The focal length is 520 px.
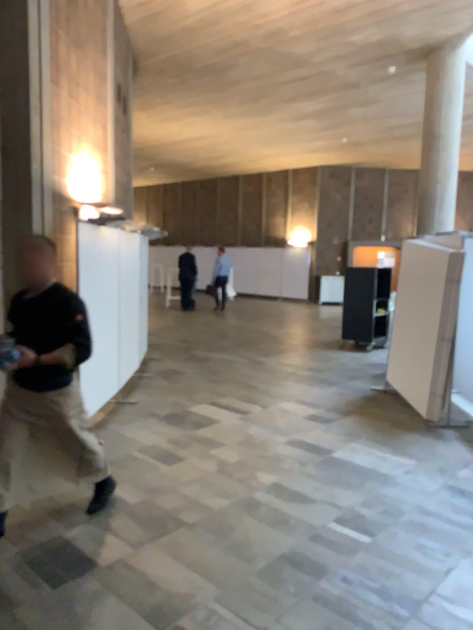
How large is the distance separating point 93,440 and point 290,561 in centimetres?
142

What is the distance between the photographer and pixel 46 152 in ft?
14.2

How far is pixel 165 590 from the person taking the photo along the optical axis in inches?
104

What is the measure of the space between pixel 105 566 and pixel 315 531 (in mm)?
1256

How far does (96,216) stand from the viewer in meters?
4.81

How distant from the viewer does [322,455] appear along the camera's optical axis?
14.4 ft

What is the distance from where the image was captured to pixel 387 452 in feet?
14.6

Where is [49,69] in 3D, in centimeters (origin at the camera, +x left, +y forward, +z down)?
(153, 425, -199)

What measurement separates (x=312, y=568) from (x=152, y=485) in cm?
139

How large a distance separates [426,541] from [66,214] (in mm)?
3860

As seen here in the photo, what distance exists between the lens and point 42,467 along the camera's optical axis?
10.1ft

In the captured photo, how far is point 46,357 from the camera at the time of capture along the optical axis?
285 cm

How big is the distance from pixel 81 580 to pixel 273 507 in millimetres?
1331

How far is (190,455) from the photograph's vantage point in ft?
14.2

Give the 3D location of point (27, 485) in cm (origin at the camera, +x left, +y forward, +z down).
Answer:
(122, 301, 99)

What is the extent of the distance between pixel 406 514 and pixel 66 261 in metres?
3.51

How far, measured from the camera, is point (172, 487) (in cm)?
374

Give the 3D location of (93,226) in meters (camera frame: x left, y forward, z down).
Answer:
(1.37, 4.97, -0.83)
